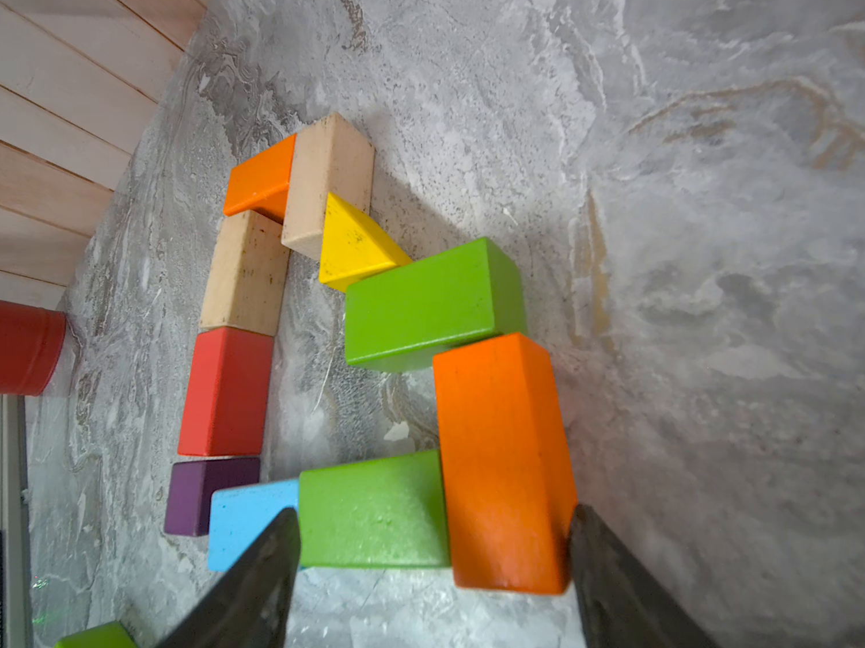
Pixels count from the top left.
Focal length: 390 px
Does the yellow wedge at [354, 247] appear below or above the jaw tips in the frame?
Above.

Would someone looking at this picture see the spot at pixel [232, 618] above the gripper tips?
No.

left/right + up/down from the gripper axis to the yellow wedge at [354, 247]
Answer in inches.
Left: 1.3 inches, up: 1.6 inches.

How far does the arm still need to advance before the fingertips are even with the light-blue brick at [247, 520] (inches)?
Roughly 1.5 inches.

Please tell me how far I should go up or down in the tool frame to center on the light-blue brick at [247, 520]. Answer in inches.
Down: 1.9 inches.

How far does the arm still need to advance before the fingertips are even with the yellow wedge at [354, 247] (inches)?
Roughly 3.3 inches.

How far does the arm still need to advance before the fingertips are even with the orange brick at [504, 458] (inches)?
Roughly 0.5 inches.

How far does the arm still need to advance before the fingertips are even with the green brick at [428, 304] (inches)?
Roughly 2.0 inches.

